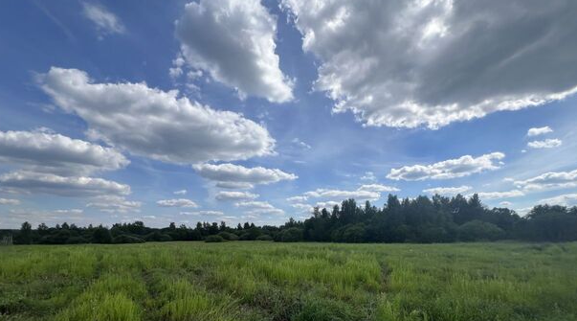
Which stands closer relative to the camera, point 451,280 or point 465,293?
point 465,293

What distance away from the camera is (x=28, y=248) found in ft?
75.7

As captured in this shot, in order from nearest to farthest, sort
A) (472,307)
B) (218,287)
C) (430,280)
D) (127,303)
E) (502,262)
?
1. (127,303)
2. (472,307)
3. (218,287)
4. (430,280)
5. (502,262)

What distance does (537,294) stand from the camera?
9865 mm

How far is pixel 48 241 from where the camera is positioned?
78296 mm

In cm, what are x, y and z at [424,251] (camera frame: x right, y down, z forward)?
(1054, 708, 2672)

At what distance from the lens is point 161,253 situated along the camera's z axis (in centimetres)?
1529

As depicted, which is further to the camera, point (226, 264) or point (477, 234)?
point (477, 234)

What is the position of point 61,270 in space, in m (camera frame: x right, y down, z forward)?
(-7.12, 3.46, 10.64)

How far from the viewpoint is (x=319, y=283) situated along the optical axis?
10.4 m

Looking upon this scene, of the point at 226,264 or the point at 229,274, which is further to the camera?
the point at 226,264

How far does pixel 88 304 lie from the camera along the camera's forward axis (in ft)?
21.4

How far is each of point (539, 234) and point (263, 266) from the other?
8231cm

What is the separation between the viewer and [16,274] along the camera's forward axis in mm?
10078

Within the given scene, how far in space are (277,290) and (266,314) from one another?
1373 mm

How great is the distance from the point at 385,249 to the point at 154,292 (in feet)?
75.4

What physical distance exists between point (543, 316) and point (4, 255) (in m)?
20.0

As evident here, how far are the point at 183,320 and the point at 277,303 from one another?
2.32 metres

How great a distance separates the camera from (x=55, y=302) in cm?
721

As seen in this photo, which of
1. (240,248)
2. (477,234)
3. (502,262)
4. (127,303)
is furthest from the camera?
(477,234)

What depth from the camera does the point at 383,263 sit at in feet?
55.0

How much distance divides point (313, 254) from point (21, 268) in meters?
12.5

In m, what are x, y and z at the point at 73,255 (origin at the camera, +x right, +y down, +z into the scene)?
(-8.72, 3.85, 13.75)
